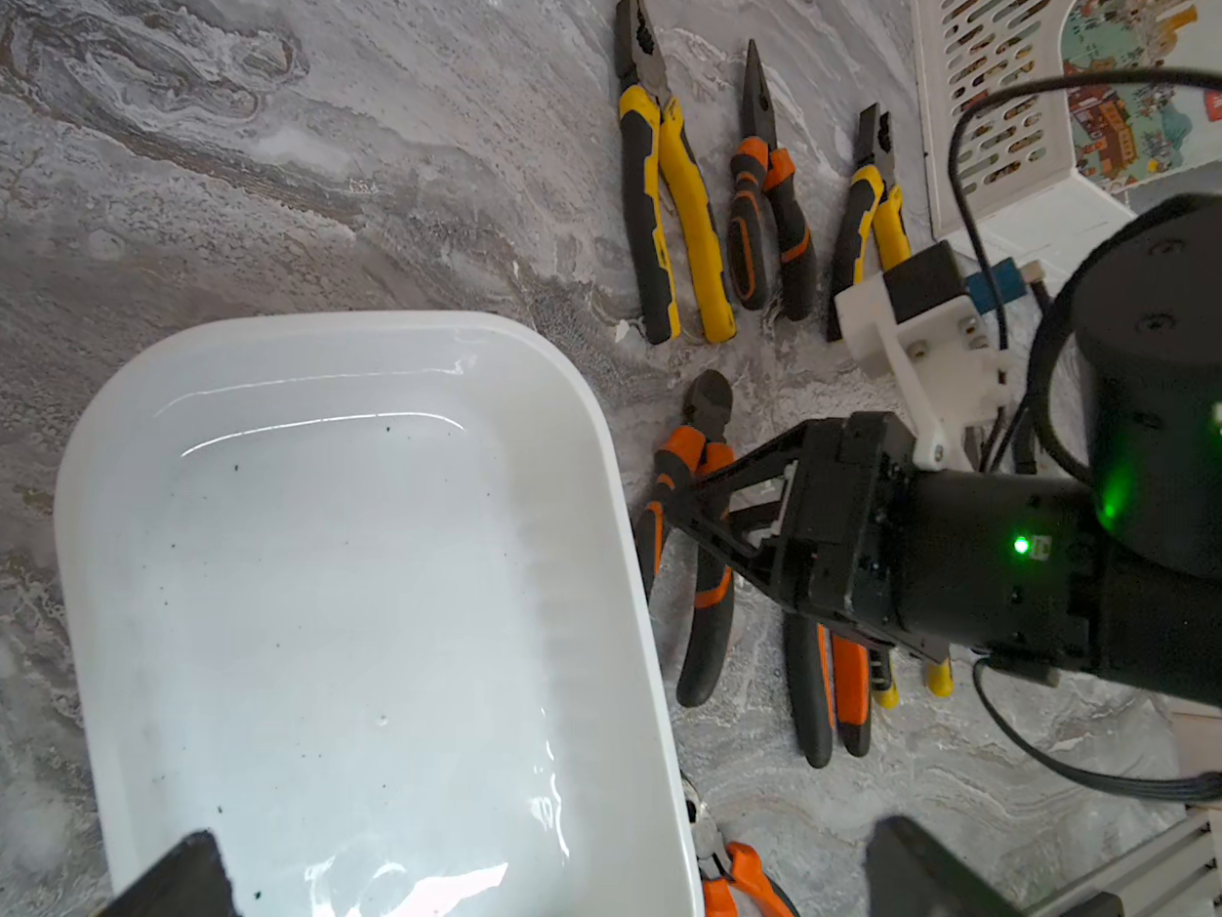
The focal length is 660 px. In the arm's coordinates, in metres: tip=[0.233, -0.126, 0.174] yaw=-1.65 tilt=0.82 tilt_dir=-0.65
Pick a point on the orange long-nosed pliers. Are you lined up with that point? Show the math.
Orange long-nosed pliers: at (731, 864)
Spot straight below the gripper: (321, 714)
Error right in the picture: about 0.185 m
Error up in the picture: about -0.075 m
Picture right, in the arm's axes = (cos(yaw), sin(yaw)) = (cos(-1.65), sin(-1.65)) = (-0.079, -0.997)
Picture up, in the arm's axes = (-sin(yaw), cos(yaw)) = (0.997, -0.079)
Move = error right * picture right + error up * picture up = 0.185 * (-0.079, -0.997) + (-0.075) * (0.997, -0.079) = (-0.089, -0.179) m
Goal = tip + move = (0.233, -0.126) + (-0.089, -0.179) = (0.144, -0.305) m
Distance to move = sqrt((-0.089)^2 + (-0.179)^2) = 0.200 m
Lined up (within 0.02 m)? 0.200 >= 0.02, so no
